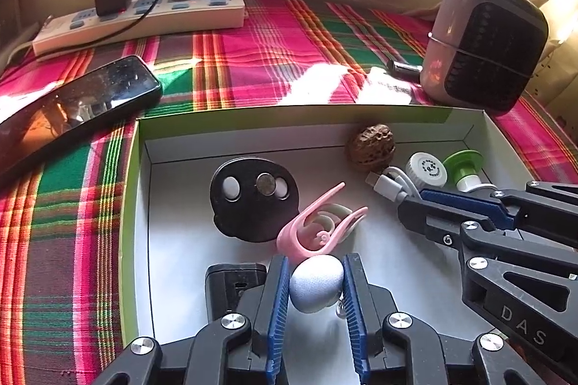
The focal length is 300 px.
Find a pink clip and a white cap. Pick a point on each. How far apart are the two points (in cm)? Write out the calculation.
Pink clip: pixel (301, 239), depth ≈ 13.3 cm
White cap: pixel (426, 170), depth ≈ 17.5 cm
Gap across the image ≈ 8.1 cm
Depth gap = 17.5 - 13.3 = 4.2 cm
Straight-line distance = √(gap across the image² + depth gap²) = √(8.1² + 4.2²) = 9.1 cm
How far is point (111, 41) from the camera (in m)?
0.241
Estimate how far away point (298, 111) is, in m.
0.164
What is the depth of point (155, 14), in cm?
24.5
